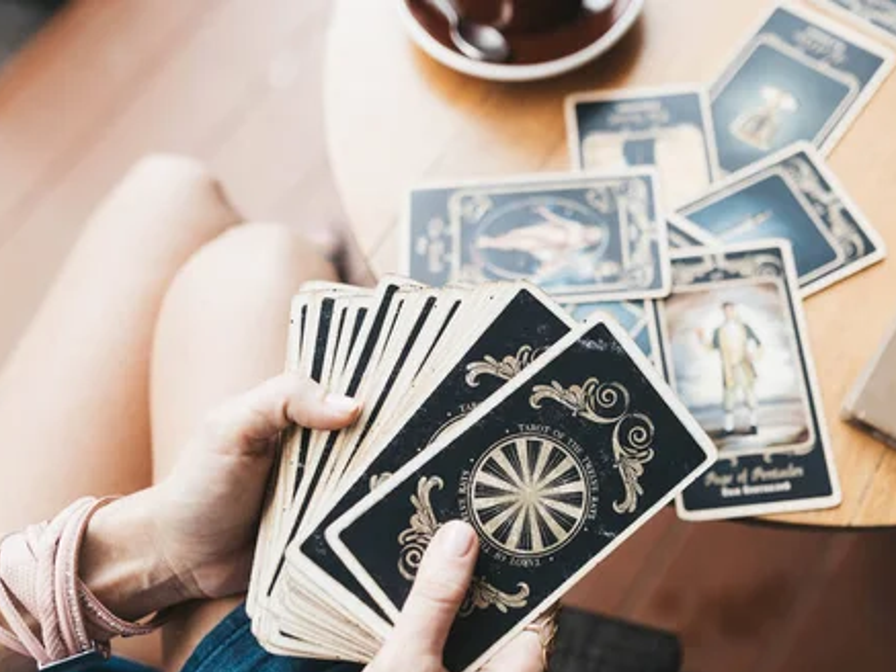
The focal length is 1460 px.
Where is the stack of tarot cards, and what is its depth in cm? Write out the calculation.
Position in the image: (458, 455)
Opposite edges: (253, 570), (650, 365)
Span in pixels = sqrt((650 - 253)^2 + (570 - 365)^2) = 447 px
Physical span ≈ 14.5 cm
Depth = focal length * physical span / span in pixels = 1460 * 14.5 / 447 = 47.4 cm
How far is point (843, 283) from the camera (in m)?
0.529
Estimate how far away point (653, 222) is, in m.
0.539
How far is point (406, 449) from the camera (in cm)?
47.1
